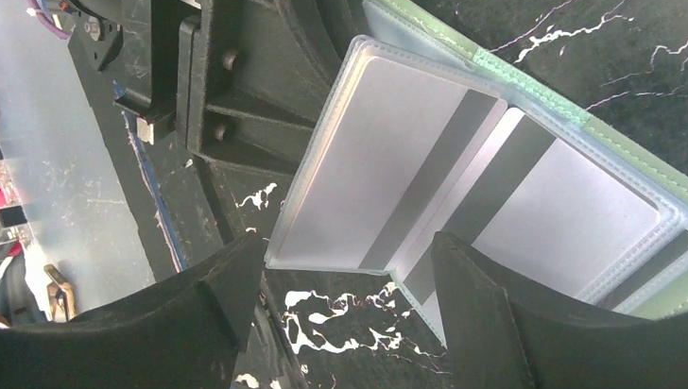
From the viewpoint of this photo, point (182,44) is 12.4 centimetres away.
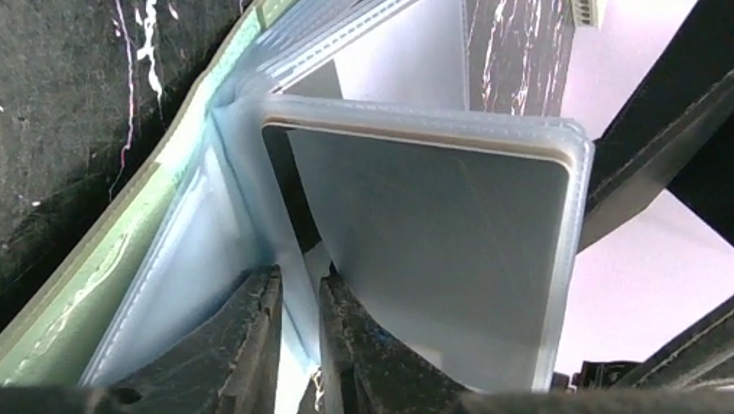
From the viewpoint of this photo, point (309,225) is 13.0 centimetres away.
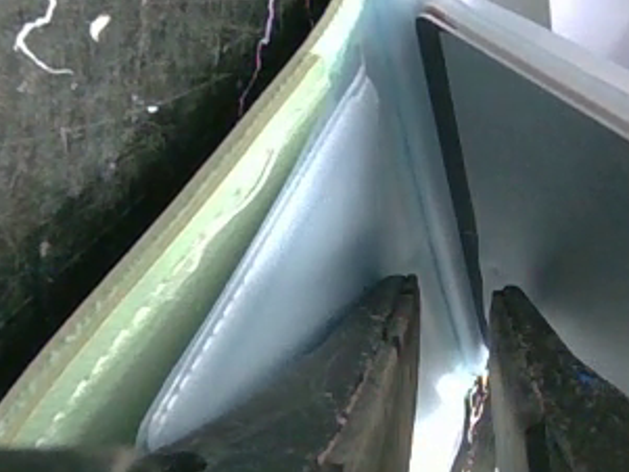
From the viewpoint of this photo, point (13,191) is 8.5 centimetres away.
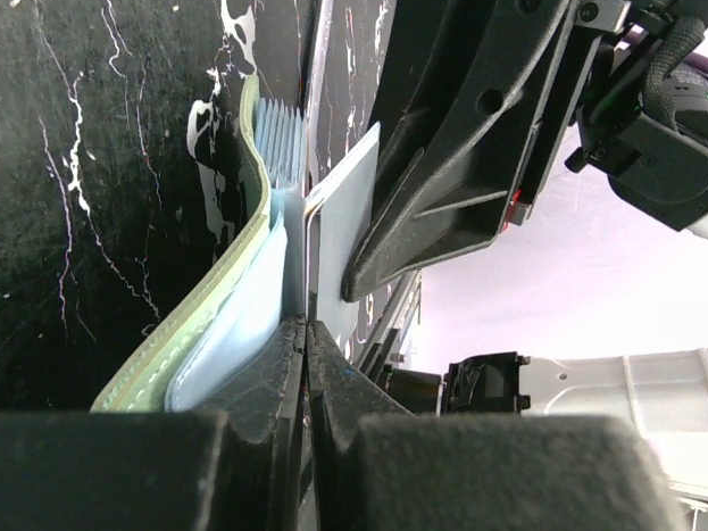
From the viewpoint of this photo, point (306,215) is 12.9 centimetres away.
